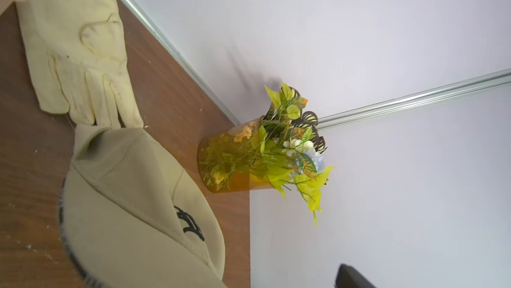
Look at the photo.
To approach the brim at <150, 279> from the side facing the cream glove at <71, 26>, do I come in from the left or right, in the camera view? Left.
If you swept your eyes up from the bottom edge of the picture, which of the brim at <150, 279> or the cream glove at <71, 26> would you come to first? The brim.
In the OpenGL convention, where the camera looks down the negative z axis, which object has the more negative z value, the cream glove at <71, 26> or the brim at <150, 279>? The cream glove.
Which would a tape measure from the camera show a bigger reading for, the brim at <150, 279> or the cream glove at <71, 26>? The cream glove.
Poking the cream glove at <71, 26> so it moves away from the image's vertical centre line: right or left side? Right.
